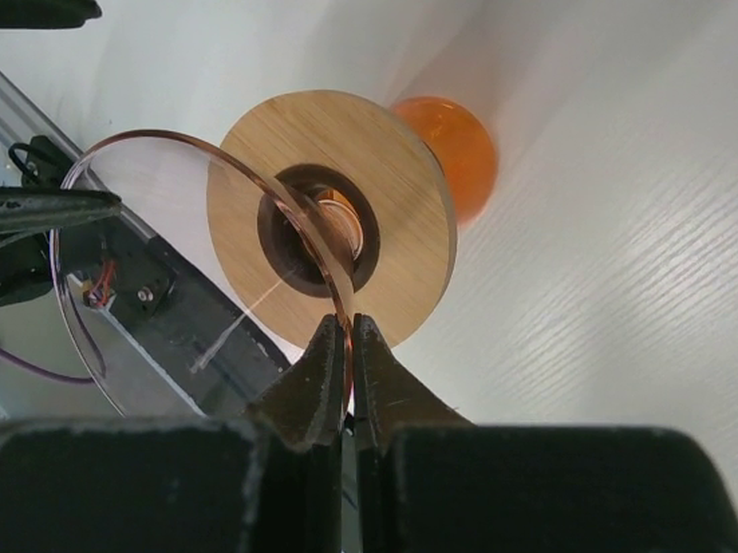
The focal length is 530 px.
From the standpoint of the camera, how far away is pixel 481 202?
333 millimetres

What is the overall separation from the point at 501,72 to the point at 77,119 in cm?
38.8

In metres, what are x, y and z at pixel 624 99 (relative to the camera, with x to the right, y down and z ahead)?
(0.139, -0.097, 0.287)

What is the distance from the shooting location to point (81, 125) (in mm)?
473

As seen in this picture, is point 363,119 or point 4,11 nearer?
point 4,11

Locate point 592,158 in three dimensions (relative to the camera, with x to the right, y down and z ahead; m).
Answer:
(0.128, -0.068, 0.304)

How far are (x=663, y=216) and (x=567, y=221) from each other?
5.1cm

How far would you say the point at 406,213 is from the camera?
21.2 centimetres

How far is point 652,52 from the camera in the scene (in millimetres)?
274

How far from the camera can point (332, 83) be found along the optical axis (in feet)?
1.16

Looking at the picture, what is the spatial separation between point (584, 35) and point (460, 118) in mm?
79

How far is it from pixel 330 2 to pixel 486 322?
238 millimetres

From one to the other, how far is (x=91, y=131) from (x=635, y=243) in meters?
0.46

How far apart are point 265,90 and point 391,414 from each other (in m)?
0.35

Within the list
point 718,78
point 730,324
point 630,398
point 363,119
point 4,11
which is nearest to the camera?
point 4,11

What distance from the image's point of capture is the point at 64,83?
0.46 m

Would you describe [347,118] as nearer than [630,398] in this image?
Yes

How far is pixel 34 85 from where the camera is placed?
1.578 feet

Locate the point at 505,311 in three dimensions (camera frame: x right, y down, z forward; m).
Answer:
(0.092, 0.023, 0.361)

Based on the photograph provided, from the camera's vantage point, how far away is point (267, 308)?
0.24 m

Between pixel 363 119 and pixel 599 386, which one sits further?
pixel 599 386

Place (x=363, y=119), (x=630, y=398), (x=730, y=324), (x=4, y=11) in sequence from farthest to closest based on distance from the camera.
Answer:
(x=630, y=398)
(x=730, y=324)
(x=363, y=119)
(x=4, y=11)

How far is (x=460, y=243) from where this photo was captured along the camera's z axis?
357mm
